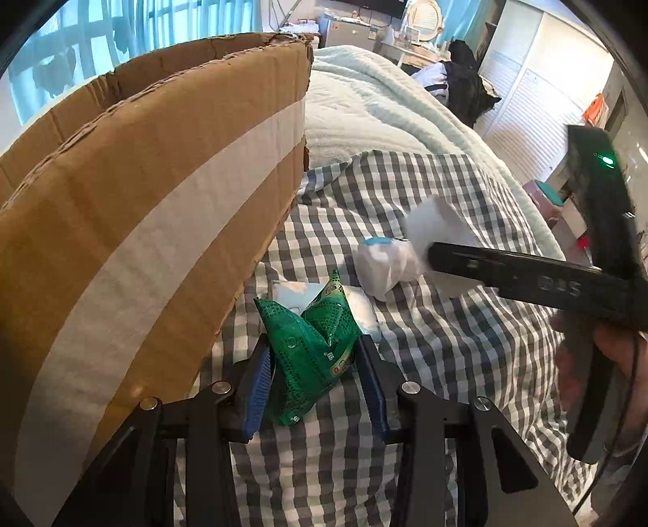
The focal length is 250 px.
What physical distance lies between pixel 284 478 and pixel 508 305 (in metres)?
0.21

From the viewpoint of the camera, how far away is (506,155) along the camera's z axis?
1.75m

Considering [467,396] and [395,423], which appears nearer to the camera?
[395,423]

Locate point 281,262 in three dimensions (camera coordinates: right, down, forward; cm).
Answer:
(-2.5, -0.9, 17.6)

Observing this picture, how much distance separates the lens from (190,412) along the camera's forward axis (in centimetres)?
6.3

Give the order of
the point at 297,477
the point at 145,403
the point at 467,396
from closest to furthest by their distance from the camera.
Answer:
1. the point at 145,403
2. the point at 297,477
3. the point at 467,396

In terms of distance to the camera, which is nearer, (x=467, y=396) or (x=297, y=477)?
(x=297, y=477)

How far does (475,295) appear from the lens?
0.18 meters

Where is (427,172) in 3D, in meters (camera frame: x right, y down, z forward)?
(0.120, -0.110, 0.233)

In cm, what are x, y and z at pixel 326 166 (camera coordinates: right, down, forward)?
(1.0, -10.1, 21.6)

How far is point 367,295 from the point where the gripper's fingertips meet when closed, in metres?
0.06

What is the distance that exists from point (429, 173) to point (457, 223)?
0.449 feet

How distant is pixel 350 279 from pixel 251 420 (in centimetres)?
12.9

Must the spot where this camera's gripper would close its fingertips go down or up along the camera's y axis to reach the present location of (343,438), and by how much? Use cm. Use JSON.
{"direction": "down", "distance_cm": 4.9}

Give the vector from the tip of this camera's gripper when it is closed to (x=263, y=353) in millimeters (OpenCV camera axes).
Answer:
(-21, -4, -36)

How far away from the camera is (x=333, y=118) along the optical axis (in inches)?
8.97

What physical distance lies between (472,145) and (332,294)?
384mm

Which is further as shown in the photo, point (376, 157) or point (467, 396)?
point (376, 157)

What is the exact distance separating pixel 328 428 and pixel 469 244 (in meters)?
0.13

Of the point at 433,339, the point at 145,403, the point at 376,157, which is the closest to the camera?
the point at 145,403

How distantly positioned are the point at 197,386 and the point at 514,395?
0.21 meters

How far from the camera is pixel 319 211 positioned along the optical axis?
20.9cm

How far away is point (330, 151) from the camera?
0.21 metres

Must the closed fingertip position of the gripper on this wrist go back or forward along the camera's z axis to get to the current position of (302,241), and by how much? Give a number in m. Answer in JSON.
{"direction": "forward", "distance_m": 0.057}

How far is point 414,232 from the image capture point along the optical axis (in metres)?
0.14

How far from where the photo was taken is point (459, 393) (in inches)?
5.08

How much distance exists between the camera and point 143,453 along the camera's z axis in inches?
1.56
